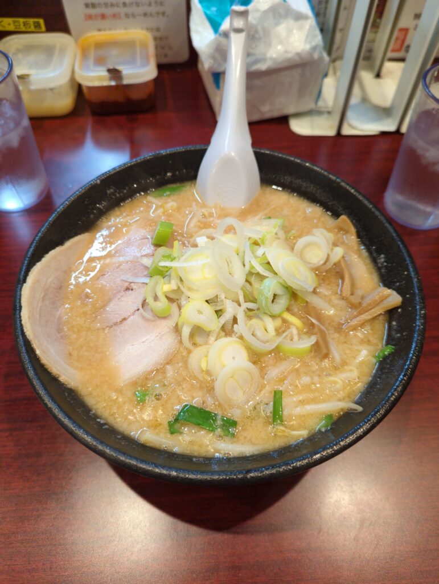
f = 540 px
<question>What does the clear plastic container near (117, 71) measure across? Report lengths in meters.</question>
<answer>Roughly 0.068 meters.</answer>
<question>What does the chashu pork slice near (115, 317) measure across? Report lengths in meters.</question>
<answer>Roughly 0.073 meters.</answer>
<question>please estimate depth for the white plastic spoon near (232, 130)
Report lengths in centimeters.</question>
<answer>Approximately 34.0 centimeters.</answer>
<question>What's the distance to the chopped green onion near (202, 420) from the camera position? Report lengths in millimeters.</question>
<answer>About 264 millimeters from the camera.</answer>
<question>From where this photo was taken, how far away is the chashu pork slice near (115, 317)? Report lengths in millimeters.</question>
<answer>Approximately 301 millimeters.</answer>
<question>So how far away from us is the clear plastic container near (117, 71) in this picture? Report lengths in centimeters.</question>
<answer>41.9 centimeters.</answer>
